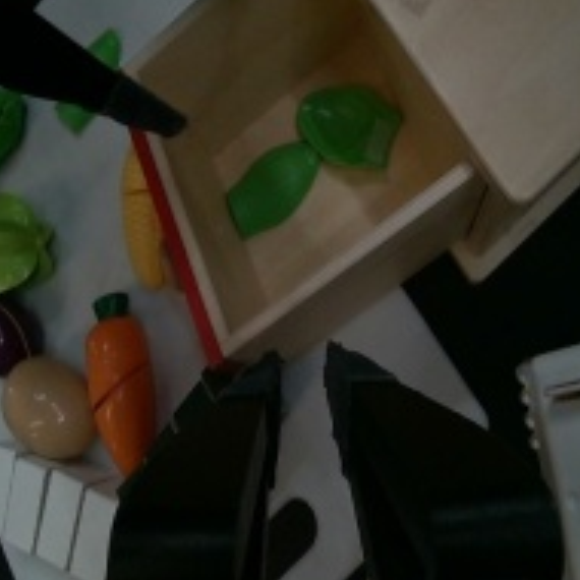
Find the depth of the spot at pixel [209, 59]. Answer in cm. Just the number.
23.7
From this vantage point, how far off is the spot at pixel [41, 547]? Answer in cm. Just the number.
25.7
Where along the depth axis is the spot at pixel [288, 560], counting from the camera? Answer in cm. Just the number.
26.6
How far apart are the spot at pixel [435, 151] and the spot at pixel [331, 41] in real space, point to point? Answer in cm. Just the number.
8.5
